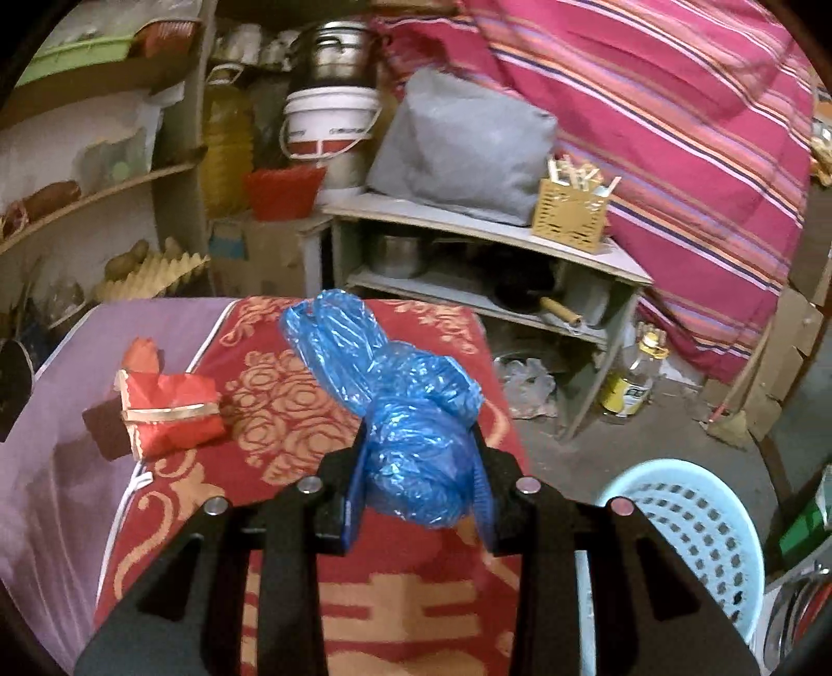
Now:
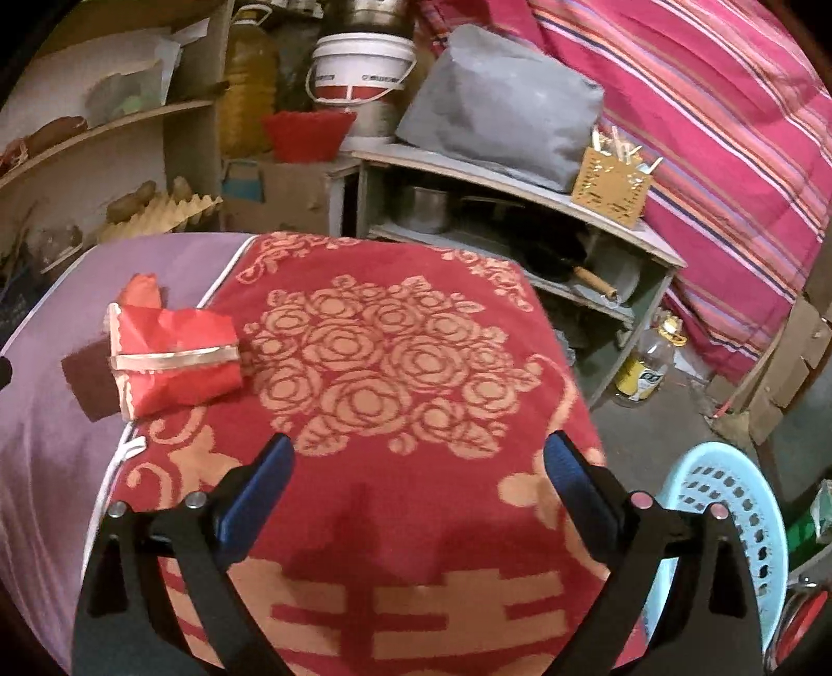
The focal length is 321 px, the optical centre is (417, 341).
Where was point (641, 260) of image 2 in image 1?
[607, 281]
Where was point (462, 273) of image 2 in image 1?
[412, 324]
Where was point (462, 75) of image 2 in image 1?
[419, 122]
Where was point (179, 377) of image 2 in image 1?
[176, 427]
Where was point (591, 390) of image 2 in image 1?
[574, 412]
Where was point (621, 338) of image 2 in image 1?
[597, 360]
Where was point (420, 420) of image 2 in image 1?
hidden
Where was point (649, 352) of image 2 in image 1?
[632, 368]
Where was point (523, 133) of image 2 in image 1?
[481, 173]
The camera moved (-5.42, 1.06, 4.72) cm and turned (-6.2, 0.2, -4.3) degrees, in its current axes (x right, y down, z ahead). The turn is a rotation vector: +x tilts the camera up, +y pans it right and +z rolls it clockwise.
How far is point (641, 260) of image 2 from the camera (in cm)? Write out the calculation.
In image 1: (607, 281)
Lens distortion: too large to triangulate
Estimated depth: about 58.7 cm
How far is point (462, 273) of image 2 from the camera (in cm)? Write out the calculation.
In image 1: (412, 324)
Lens distortion: small
Without the rotation = (412, 324) rotated by (6.2, -0.2, 4.3) degrees = (413, 288)
Shift in x = 413 - 462 = -49 px
Pixels from centre = 413 - 417 = -4 px
Depth = (focal length * move right - pixels from centre * move ahead) / shift = (321 * (-5.42) - (-4) * 4.72) / (-49) = (-1739.82 - (-18.88)) / (-49) = -1720.94 / (-49) = 35.1 cm
